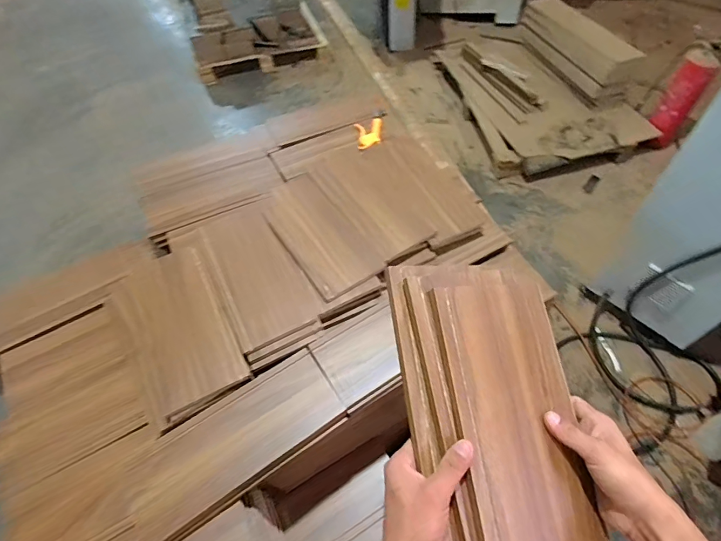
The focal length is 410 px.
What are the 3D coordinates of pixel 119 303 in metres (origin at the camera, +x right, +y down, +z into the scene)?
(-0.488, 0.068, 0.891)

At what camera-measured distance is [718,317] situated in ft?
4.318

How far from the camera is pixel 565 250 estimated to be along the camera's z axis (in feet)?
5.868

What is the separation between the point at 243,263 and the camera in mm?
890

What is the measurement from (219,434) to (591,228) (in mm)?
1839

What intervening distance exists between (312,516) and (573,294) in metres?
1.285

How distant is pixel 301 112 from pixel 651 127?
1871 mm

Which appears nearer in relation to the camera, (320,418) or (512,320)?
(512,320)

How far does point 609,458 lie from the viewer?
371 mm

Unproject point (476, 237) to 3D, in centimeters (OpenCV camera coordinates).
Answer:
(27.0, -7.7, 93.3)

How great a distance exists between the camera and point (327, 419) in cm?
79.5

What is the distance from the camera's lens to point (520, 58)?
7.785 feet

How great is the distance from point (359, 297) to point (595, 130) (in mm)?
1916

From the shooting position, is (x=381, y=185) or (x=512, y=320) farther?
(x=381, y=185)

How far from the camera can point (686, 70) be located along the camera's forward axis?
5.834 feet

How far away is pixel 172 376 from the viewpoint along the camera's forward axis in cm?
76.1

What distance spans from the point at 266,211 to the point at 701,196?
1.321m

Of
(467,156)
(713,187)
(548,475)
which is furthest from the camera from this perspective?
(467,156)

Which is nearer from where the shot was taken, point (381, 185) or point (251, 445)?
point (251, 445)

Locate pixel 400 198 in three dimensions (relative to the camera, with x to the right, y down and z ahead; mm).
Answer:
(96, -169, 966)

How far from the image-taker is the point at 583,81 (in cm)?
212.5

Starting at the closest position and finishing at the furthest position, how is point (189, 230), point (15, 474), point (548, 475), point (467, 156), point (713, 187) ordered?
point (548, 475) < point (15, 474) < point (189, 230) < point (713, 187) < point (467, 156)

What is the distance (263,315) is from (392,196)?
0.403 m
